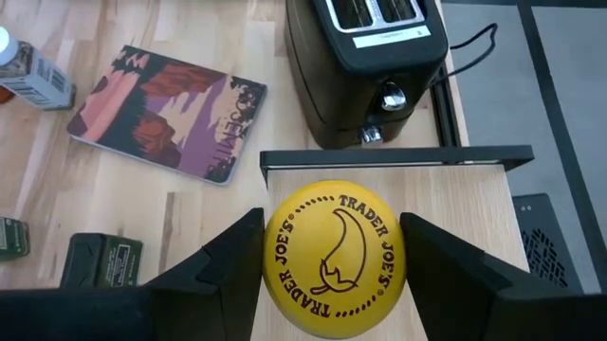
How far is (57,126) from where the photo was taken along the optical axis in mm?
402

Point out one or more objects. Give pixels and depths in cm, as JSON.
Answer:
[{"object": "yellow-lidded jar", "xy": [334, 253], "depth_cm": 9.6}, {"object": "toaster", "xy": [365, 57], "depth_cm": 27.0}]

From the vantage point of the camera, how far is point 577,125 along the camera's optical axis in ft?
4.302

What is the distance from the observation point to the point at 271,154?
8.37 inches

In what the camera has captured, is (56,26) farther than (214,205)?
Yes

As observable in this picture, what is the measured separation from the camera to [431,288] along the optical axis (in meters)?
0.083

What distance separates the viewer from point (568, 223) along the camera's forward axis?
116.9cm

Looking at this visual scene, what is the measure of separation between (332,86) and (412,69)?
74 mm

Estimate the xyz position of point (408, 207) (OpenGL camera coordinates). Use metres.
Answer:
(0.081, -0.027, -0.240)

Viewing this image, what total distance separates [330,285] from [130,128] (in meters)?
0.394

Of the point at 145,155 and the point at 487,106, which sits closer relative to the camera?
the point at 145,155

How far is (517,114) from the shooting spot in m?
1.315

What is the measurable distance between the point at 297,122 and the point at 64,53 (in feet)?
1.153

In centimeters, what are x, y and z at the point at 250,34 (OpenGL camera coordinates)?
(-8.2, 20.9, -46.1)

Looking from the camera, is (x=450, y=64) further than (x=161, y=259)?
Yes

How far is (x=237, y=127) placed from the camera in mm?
405

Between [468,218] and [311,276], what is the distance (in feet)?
0.634

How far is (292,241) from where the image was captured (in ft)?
0.317
